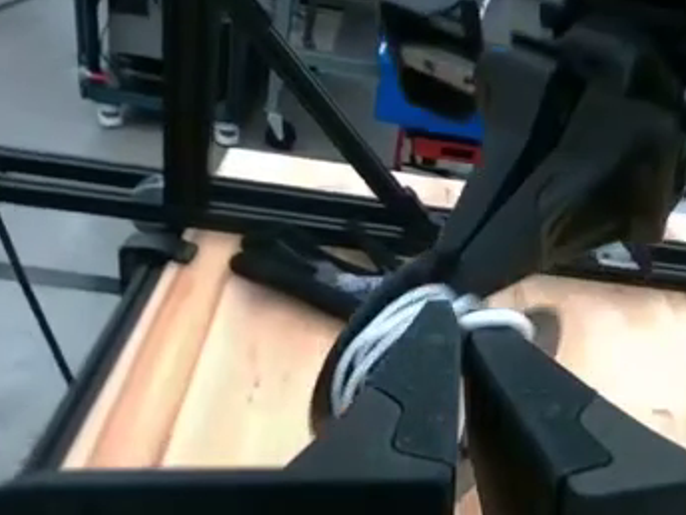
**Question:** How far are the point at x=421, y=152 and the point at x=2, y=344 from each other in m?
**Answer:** Roughly 1.29 m in a straight line.

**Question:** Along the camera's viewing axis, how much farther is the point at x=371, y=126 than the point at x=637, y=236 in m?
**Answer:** 2.49 m farther.

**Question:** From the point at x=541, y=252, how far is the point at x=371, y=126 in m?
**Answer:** Somewhere around 2.56 m.

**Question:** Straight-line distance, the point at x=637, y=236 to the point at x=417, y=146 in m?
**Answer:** About 1.92 m.

